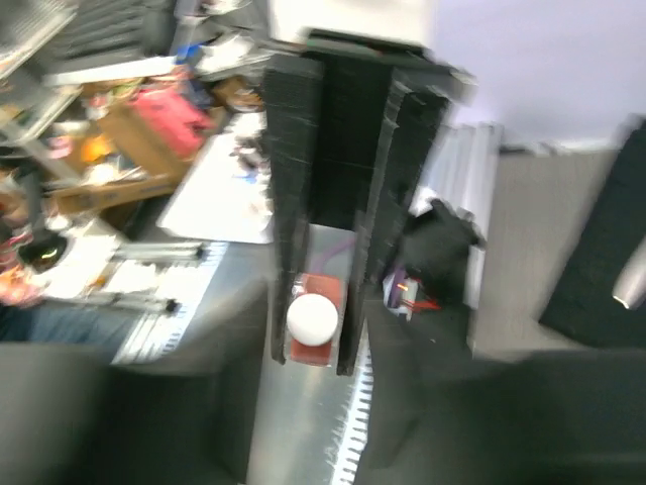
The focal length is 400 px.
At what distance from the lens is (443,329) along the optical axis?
484 mm

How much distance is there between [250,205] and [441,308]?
0.363 meters

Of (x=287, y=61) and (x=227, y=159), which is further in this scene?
(x=227, y=159)

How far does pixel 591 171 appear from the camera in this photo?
536mm

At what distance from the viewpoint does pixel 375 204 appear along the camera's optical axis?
0.154m

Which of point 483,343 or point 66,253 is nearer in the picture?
point 483,343

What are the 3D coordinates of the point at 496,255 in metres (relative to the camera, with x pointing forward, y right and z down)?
(0.521, 0.227, 0.017)

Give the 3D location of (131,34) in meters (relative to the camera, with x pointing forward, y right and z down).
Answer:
(0.535, -0.264, -0.283)

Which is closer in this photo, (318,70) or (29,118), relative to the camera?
(318,70)

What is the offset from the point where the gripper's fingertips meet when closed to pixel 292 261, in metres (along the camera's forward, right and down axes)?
(0.011, -0.010, -0.010)

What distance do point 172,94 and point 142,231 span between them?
90.5 centimetres

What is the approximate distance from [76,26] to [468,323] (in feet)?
2.633

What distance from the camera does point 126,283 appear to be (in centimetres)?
81.7

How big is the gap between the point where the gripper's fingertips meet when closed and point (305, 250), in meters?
0.024

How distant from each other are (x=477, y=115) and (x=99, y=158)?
2962 mm

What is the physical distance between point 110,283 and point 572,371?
0.942 meters

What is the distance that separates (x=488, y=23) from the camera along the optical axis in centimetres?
53.0

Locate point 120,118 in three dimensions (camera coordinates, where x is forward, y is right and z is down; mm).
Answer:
(2218, -1153, -697)

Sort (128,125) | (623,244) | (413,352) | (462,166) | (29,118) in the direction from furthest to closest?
(29,118) > (128,125) > (462,166) > (623,244) > (413,352)

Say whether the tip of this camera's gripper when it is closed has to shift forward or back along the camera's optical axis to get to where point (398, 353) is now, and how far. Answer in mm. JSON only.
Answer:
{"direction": "back", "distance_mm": 68}

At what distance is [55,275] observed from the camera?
0.833 metres

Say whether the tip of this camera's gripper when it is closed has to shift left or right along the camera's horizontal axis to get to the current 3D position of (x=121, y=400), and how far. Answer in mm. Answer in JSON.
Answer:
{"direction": "left", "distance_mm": 19}

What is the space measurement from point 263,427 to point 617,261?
0.473m

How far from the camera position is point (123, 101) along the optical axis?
230.7cm

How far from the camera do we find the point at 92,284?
31.81 inches

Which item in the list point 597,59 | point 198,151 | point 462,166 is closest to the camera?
point 597,59

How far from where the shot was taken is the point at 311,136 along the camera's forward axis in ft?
0.479
